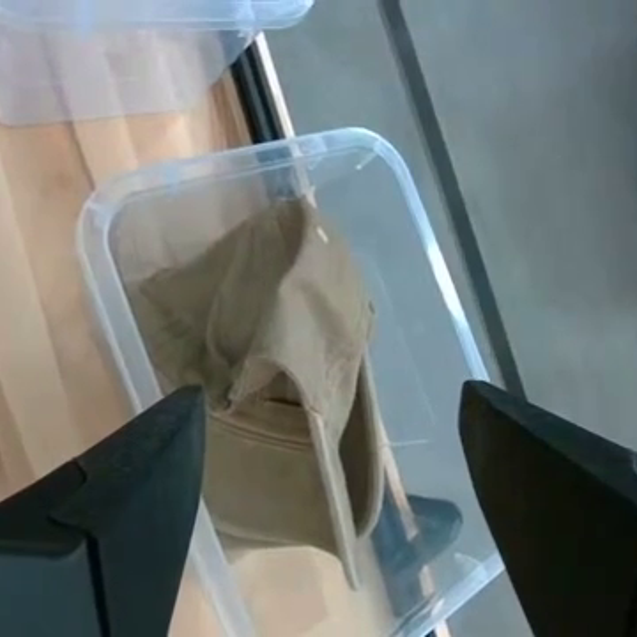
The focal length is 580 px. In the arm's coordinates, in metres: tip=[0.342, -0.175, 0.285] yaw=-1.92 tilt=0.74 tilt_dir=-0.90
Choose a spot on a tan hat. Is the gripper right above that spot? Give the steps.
Tan hat: pixel (283, 492)
Where the gripper would land: (108, 446)
Error right in the image ~ 0.092 m
Error up in the image ~ -0.026 m
Image right, in the arm's axes = (cos(yaw), sin(yaw)) = (cos(-1.92), sin(-1.92)) = (-0.342, -0.940)
Image up, in the arm's axes = (-sin(yaw), cos(yaw)) = (0.940, -0.342)
Move = error right * image right + error up * image up = 0.092 * (-0.342, -0.940) + (-0.026) * (0.940, -0.342) = (-0.056, -0.078) m
New position = tip + move = (0.342, -0.175) + (-0.056, -0.078) = (0.286, -0.253) m
Distance to move = sqrt((-0.056)**2 + (-0.078)**2) = 0.096 m
Lined up (within 0.02 m)? 0.096 >= 0.02, so no
